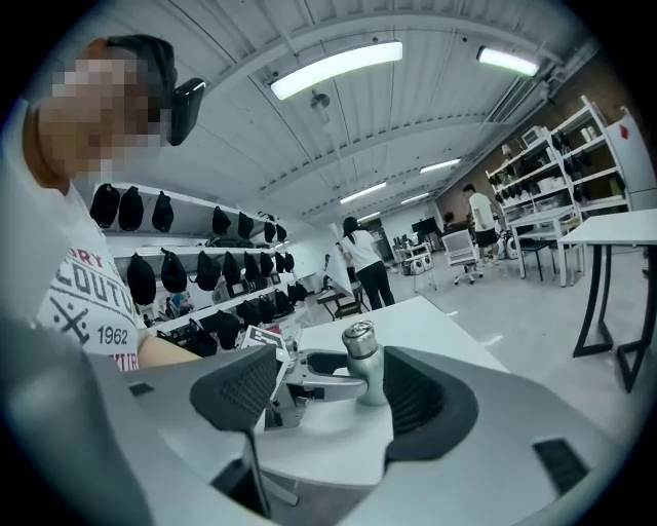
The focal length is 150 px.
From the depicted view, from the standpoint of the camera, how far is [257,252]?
1.462 metres

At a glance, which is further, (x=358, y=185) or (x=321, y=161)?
(x=358, y=185)

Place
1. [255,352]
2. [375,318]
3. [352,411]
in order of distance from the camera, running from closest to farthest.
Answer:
[255,352] → [352,411] → [375,318]

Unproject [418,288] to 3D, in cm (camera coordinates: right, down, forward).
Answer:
(185.0, 37.3, 292.7)

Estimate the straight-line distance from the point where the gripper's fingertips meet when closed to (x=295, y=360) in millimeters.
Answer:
151

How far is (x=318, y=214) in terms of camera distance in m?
4.441

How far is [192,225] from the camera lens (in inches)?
45.33

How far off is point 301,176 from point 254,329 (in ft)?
9.320

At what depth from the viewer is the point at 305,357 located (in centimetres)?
24.8

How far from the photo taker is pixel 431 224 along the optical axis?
174.60 inches

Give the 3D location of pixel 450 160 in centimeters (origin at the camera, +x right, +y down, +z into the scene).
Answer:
(304.4, -273.9, 280.7)

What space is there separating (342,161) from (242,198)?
2.042 meters

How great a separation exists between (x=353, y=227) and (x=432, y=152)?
3.502 m

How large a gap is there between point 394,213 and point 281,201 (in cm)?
349.7

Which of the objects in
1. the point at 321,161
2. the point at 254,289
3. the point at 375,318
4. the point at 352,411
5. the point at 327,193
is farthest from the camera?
the point at 327,193

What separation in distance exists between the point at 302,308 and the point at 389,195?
4429 millimetres

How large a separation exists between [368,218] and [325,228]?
1.415 metres

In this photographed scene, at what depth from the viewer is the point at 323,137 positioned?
6.251ft

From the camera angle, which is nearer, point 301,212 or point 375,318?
point 375,318

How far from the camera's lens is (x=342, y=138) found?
6.622 ft

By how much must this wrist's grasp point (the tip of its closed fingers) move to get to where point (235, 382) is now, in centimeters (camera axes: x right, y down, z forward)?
(-3.6, -0.1, -5.0)

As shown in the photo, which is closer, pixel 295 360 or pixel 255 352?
pixel 255 352

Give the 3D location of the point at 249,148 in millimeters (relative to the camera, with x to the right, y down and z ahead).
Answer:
(-1057, -1637, 1638)

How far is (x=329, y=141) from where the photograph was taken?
6.630 ft

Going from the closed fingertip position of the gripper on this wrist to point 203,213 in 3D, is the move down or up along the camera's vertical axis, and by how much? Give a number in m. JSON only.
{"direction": "up", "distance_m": 0.540}

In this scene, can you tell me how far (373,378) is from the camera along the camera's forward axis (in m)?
0.195

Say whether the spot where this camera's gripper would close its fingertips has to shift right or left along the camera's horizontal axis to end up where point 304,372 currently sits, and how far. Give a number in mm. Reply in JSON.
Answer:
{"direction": "left", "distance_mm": 28}
